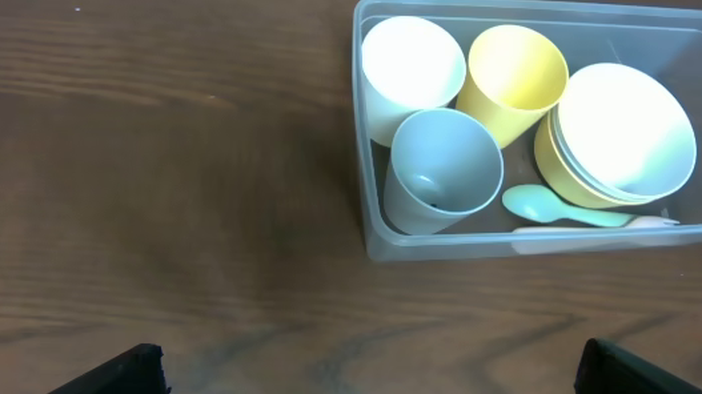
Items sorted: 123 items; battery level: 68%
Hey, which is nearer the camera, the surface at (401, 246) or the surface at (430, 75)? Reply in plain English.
The surface at (401, 246) and the surface at (430, 75) differ in depth, and the closer of them is the surface at (401, 246).
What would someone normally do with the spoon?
A spoon is normally used for scooping, stirring or eating food.
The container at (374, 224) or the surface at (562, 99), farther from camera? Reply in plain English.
As for the container at (374, 224) and the surface at (562, 99), the farther away is the surface at (562, 99).
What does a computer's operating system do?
It manages the computer's hardware and lets other programs run on it.
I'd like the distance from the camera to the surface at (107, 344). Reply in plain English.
In camera coordinates, the surface at (107, 344) has a depth of 0.30 m.
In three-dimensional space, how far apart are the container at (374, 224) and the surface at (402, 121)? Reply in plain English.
As the crow flies, the container at (374, 224) to the surface at (402, 121) is 0.10 m.
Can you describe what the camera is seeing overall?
A plastic bin sits on a dark wooden surface, holding pale cups, a stack of bowls and some utensils. Two dark gripper tips show at the bottom edge of the view, and the left side of the surface is mostly clear.
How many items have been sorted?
123 items have been sorted.
